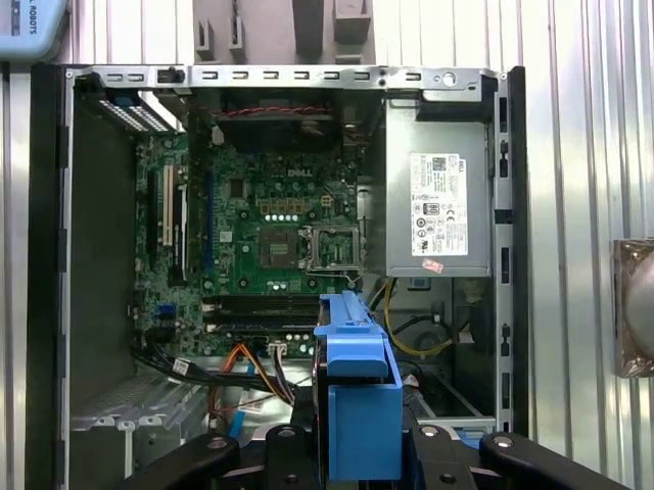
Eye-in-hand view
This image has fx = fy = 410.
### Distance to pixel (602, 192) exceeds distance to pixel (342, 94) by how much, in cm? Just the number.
16.7

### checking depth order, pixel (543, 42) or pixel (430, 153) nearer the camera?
pixel (430, 153)

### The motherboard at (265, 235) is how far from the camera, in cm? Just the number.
44.2

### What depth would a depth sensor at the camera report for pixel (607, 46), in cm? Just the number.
47.7

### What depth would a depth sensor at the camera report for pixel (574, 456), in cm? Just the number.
46.6

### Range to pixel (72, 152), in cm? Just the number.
29.3

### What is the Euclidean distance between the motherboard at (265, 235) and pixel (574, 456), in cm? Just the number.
44.0

